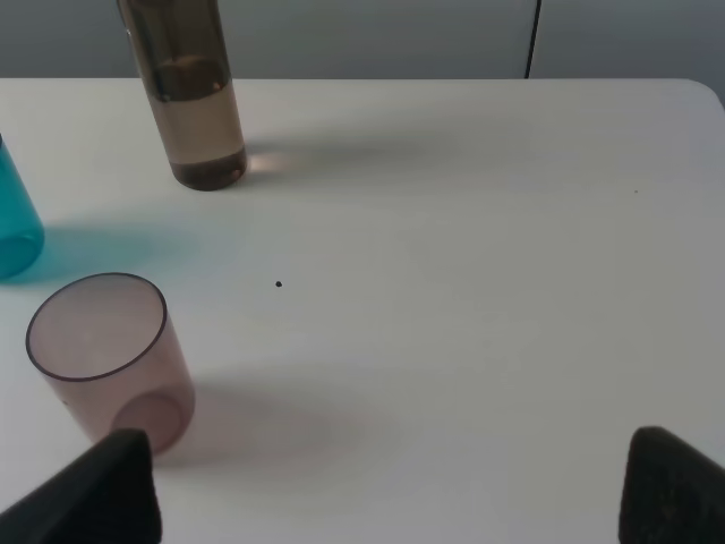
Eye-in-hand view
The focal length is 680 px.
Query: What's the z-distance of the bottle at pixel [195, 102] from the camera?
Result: 50.1 centimeters.
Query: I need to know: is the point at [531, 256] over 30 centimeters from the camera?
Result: Yes.
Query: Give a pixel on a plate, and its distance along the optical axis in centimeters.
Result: Not in view.
